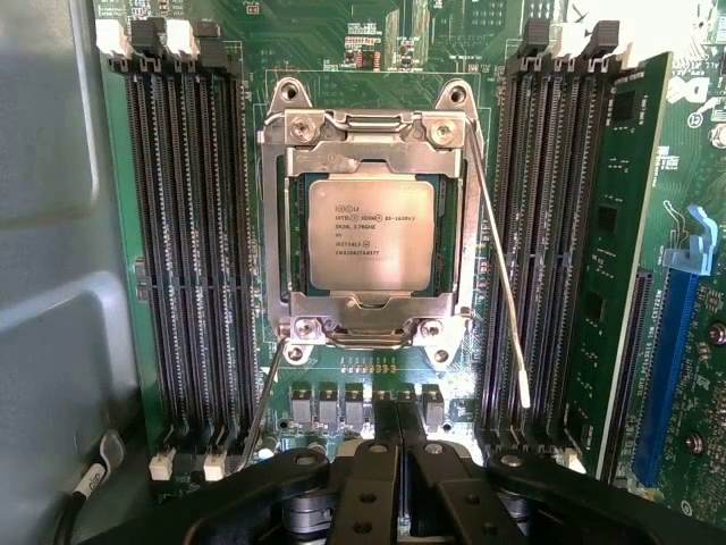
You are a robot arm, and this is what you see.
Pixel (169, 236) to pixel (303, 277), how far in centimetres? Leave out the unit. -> 5.0
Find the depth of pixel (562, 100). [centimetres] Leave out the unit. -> 14.7
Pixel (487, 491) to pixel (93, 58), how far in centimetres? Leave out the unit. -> 16.9
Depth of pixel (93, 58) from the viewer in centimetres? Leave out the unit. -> 14.4
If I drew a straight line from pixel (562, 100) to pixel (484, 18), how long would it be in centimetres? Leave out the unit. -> 3.7
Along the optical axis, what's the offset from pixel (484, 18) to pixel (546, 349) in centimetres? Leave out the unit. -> 2.5
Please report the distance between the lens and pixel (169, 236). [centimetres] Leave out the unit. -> 15.9
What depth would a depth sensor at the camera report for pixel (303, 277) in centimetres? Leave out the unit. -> 16.0
